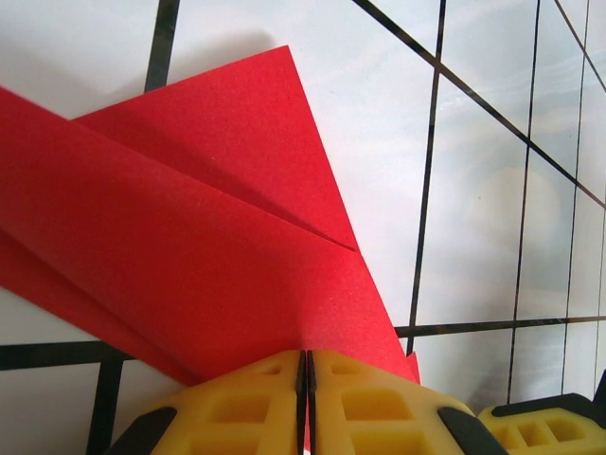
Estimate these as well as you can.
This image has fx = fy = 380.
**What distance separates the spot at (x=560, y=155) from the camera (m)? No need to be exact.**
Approximately 0.25 metres.

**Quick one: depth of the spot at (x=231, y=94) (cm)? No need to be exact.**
I'd estimate 8 centimetres.

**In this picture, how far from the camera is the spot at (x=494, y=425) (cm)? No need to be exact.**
I'd say 15 centimetres.

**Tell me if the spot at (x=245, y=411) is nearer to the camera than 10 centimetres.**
Yes

